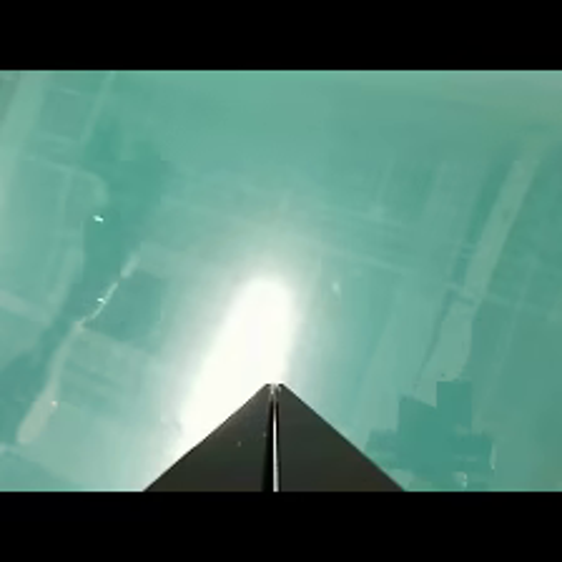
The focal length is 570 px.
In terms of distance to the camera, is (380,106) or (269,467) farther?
(380,106)

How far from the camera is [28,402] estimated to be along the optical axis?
1.350ft

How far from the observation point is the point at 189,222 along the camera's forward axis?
1.332ft

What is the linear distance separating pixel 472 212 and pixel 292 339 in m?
0.137

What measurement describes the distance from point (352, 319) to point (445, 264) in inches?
2.60

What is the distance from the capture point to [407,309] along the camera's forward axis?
0.358 meters

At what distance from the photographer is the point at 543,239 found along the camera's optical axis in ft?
1.115

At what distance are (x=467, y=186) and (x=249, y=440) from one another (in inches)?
11.35

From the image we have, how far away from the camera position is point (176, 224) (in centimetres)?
40.7

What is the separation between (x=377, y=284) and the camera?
14.42 inches

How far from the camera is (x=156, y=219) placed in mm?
411

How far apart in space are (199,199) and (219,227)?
2.6 centimetres

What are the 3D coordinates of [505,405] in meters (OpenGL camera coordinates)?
(0.151, -0.054, -0.333)

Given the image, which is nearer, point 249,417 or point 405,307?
point 249,417

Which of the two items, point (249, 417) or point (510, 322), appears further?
point (510, 322)

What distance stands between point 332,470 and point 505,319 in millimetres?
266

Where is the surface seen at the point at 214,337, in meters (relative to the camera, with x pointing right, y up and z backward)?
(-0.020, -0.017, -0.389)

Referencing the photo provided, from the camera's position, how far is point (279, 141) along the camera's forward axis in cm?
40.0

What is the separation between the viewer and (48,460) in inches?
15.76

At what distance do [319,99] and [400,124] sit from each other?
58 millimetres

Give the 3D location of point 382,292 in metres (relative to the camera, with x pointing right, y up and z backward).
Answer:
(0.088, 0.013, -0.365)
